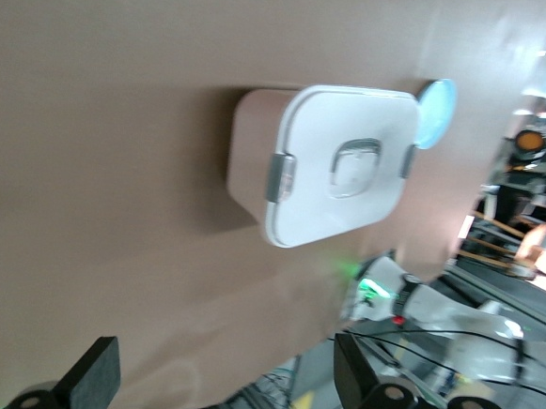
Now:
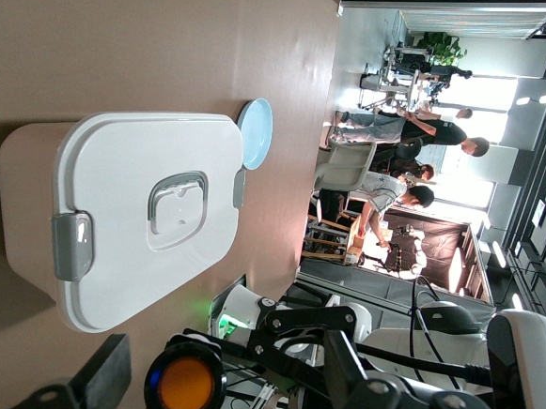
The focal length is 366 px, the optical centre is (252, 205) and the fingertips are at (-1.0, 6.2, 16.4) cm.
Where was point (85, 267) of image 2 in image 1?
[285, 195]
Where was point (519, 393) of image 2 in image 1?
out of view
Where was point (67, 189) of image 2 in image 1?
[284, 137]
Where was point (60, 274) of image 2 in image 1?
[268, 196]
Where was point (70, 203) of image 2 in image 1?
[284, 147]
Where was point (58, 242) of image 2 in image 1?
[272, 173]
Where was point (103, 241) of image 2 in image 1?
[300, 180]
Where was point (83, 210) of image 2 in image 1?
[291, 154]
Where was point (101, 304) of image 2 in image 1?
[288, 226]
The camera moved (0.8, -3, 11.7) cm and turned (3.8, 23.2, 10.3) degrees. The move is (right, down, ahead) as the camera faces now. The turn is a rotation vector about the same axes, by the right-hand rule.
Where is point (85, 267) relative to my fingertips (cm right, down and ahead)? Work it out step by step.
In image 1: (285, 195)
Lens distortion: small
With the camera's turn undone = (285, 195) rotated by (-3.8, -23.2, -10.3) degrees = (133, 227)
Parallax in x = 133 − 85 = 48 px
Pixels from centre = 133 − 252 = -119 px
Depth = (focal length × move right − pixels from centre × move ahead) ÷ parallax = (366 × 0.8 − (-119) × 11.7) ÷ 48 = (292.8 − (-1392.3)) ÷ 48 = 1685.1 ÷ 48 = 35.1 cm
Right of the camera = (x − centre x) × depth ÷ focal length = (85 − 252) × 35.1 ÷ 366 = -16.0 cm
Down from the camera = (y − centre y) × depth ÷ focal length = (267 − 205) × 35.1 ÷ 366 = 5.9 cm
From the fingertips = (right, down, depth) − fingertips = (-16.0, 5.9, 35.1) − (-1.0, 6.2, 16.4) = (-15.0, -0.3, 18.7) cm
Is that point where the fingertips would close? no
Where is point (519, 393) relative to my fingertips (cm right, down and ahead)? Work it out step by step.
In image 1: out of view, so can't triangulate
Estimated depth ≈ 22.9 cm
Right of the camera ≈ 16.9 cm
Down from the camera ≈ 11.9 cm
From the fingertips = (right, down, depth) − fingertips = (16.9, 11.9, 22.9) − (-1.0, 6.2, 16.4) = (17.9, 5.7, 6.5) cm
Is that point where the fingertips would close? no
